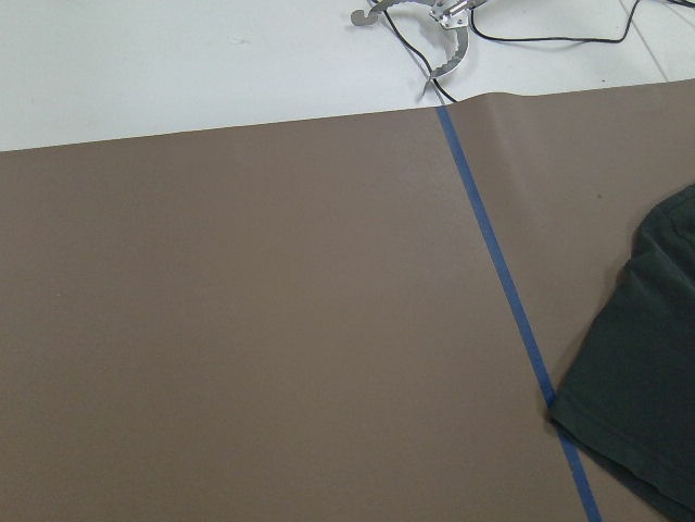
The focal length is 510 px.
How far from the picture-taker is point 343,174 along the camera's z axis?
42.6cm

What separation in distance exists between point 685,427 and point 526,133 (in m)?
0.278

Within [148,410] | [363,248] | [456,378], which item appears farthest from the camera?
[363,248]

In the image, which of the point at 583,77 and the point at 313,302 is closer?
the point at 313,302

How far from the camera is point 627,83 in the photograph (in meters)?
0.677

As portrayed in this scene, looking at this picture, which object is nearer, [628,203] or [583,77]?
[628,203]

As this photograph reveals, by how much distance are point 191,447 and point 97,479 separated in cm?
5.8

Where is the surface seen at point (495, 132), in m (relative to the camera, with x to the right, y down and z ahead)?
(0.137, -0.122, 0.467)

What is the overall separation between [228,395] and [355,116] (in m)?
0.260

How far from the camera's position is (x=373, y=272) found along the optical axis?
0.396 metres

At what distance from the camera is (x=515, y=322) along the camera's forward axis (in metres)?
0.397

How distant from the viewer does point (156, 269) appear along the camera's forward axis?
14.59 inches

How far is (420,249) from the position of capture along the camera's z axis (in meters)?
0.409

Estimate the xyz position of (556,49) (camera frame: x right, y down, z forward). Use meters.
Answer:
(0.281, -0.289, 0.680)

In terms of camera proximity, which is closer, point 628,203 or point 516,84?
point 628,203

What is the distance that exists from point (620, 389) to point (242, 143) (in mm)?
359

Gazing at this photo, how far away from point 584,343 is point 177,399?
0.308m

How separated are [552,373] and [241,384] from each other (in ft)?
0.762

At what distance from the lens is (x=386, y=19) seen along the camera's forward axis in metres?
0.708

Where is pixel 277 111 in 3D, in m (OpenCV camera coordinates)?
(-0.087, -0.187, 0.621)

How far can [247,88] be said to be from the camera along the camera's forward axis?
62.8 centimetres

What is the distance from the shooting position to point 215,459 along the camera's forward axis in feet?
1.075

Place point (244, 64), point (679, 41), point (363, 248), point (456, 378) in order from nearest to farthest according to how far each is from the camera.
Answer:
point (456, 378) < point (363, 248) < point (244, 64) < point (679, 41)
